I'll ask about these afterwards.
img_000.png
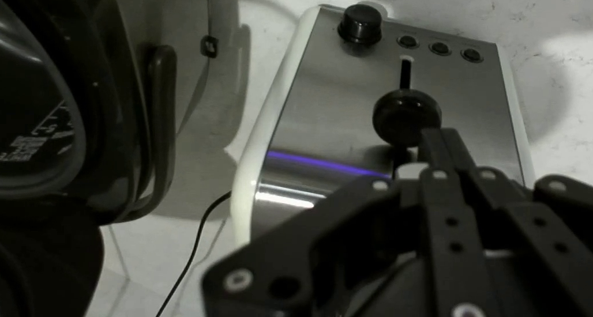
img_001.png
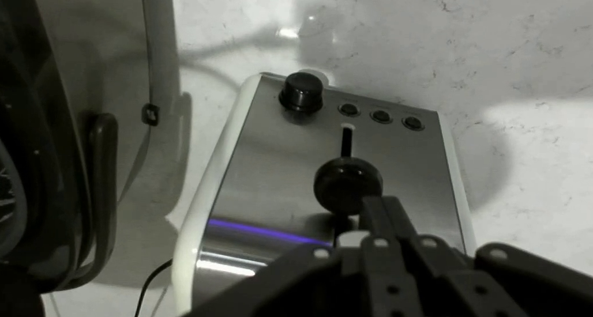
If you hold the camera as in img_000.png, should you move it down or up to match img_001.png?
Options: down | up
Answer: up
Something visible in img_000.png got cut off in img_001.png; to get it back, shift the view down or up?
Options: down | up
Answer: down
